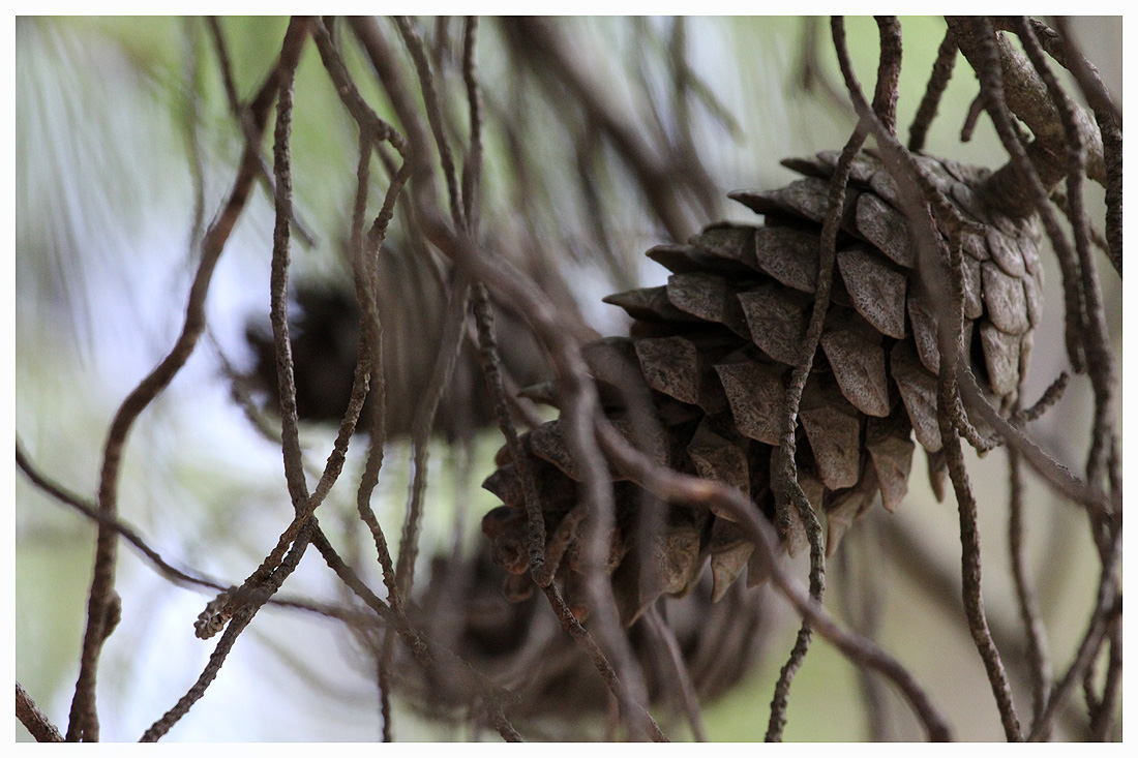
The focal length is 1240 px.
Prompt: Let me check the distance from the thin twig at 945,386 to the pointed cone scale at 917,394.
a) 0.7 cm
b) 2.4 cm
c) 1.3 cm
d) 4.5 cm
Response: b

